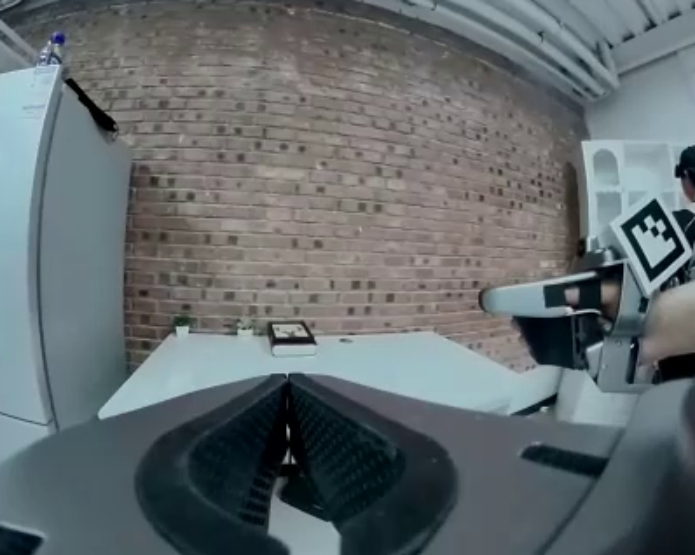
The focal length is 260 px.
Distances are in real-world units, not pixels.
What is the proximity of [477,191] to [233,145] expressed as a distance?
128.6 cm

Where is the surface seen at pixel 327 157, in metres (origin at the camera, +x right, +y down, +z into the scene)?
(-0.073, -0.520, 1.078)

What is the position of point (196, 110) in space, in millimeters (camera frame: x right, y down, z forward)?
(-602, -700, 844)

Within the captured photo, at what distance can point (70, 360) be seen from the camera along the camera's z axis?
45.2 cm

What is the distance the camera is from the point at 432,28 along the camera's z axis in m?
1.22

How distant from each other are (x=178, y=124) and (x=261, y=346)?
97.6 cm

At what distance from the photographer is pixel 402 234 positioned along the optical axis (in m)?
1.25

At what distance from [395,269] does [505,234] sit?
0.80 meters

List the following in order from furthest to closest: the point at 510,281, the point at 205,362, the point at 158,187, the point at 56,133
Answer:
1. the point at 510,281
2. the point at 158,187
3. the point at 205,362
4. the point at 56,133

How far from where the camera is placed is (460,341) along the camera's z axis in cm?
147.5

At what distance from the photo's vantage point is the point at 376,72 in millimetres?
1113

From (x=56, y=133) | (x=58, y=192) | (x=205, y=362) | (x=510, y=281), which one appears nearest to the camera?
(x=56, y=133)

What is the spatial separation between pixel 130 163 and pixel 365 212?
3.315ft

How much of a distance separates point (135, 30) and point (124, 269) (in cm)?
116.7

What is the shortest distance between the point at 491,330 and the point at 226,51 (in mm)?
2047

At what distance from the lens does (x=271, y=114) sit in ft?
3.16

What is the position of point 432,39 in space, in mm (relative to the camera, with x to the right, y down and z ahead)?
(581, -1369, 1220)

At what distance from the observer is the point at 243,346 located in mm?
930

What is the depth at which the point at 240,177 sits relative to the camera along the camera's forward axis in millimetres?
954

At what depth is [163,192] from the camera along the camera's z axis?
84.7 centimetres

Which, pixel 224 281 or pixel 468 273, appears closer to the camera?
pixel 224 281

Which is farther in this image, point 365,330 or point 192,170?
point 365,330

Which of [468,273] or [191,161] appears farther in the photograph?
[468,273]
